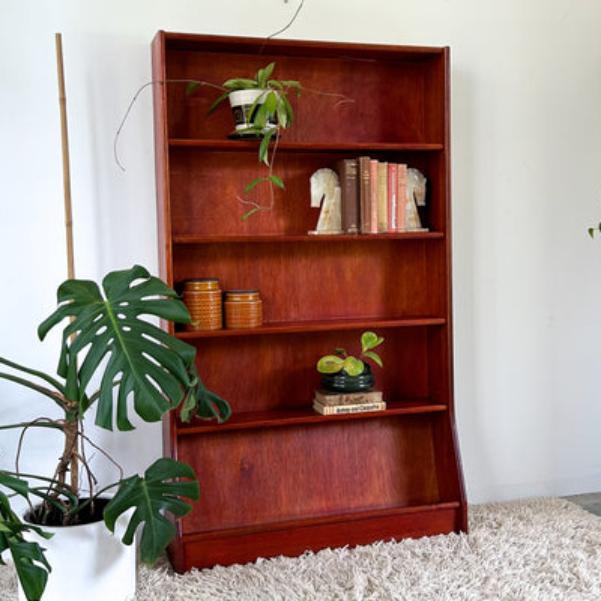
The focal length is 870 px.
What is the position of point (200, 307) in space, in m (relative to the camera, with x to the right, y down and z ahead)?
(-0.34, 0.02, 2.98)

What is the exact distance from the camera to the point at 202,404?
109 inches

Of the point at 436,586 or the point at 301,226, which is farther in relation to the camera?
the point at 301,226

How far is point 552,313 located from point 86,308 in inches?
81.1

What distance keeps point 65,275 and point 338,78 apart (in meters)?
1.25

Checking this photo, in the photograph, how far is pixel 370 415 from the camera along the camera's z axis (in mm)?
3134

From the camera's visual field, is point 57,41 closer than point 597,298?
Yes

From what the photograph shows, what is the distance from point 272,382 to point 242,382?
12 centimetres

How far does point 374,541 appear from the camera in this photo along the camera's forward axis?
3122 mm

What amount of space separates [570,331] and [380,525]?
1229 mm

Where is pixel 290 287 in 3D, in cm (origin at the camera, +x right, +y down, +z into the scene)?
(-4, -5, 328)

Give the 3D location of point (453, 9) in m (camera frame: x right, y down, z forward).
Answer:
(0.61, -1.17, 3.45)

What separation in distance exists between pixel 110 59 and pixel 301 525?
1775 mm

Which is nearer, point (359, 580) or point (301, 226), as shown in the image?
point (359, 580)

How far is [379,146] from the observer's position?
3.10 metres

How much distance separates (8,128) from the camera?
302cm

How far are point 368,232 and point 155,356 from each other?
1042 millimetres

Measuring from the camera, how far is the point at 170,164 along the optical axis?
3113 mm

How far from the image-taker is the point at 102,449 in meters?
3.16

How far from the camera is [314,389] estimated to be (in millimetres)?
3307

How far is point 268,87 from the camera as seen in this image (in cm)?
292
